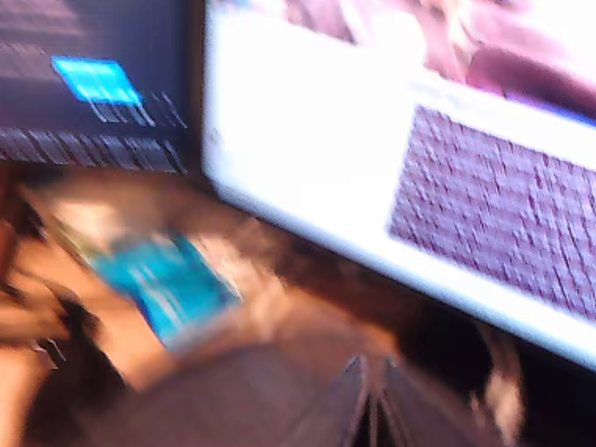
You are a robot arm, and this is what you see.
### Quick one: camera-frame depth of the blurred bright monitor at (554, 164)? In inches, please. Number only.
15.4

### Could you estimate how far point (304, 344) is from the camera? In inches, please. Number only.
14.7

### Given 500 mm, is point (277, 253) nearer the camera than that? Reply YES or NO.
NO

